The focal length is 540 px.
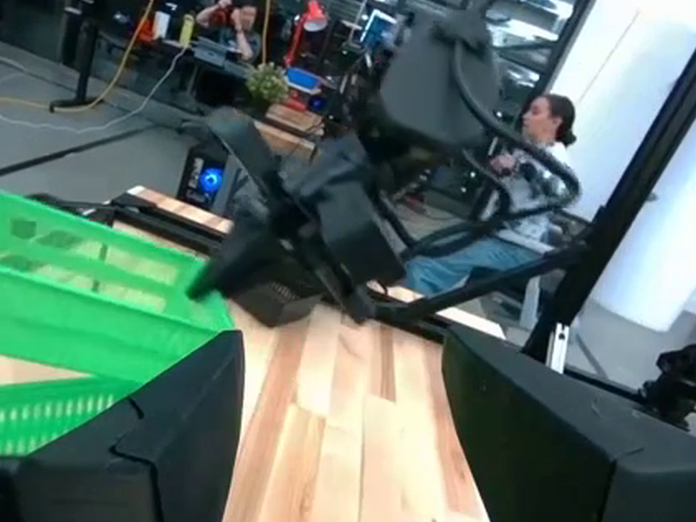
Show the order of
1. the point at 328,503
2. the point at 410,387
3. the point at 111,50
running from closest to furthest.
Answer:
the point at 328,503, the point at 410,387, the point at 111,50

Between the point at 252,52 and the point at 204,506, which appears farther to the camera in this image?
the point at 252,52

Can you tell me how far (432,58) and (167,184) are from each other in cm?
327.6

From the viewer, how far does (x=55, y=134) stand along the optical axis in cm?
341.9

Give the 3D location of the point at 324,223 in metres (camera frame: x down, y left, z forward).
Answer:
(-0.023, 0.015, 0.327)

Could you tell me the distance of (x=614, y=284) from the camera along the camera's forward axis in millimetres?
4037

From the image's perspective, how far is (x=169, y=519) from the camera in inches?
2.42

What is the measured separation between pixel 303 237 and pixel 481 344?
0.857 ft

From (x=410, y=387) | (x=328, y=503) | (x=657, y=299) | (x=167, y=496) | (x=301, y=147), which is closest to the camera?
(x=167, y=496)

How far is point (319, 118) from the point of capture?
2.272 meters

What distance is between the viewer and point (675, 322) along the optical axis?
4133mm

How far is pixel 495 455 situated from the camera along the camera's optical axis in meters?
0.087

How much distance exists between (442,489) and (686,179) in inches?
153.82

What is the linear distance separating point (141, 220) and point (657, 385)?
895 millimetres

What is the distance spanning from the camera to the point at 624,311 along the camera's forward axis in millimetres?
4075

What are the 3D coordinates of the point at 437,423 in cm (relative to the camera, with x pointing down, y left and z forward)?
(20.3, -10.9, 68.4)

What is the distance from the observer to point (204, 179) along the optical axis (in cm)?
263.8

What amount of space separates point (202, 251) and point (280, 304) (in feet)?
0.671

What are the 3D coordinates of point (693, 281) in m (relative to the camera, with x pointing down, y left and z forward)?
(0.140, -2.333, 3.879)

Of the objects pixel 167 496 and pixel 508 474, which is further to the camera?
pixel 508 474

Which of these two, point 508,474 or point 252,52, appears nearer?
point 508,474

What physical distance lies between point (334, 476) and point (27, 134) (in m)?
3.559

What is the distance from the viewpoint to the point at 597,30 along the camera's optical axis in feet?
12.125
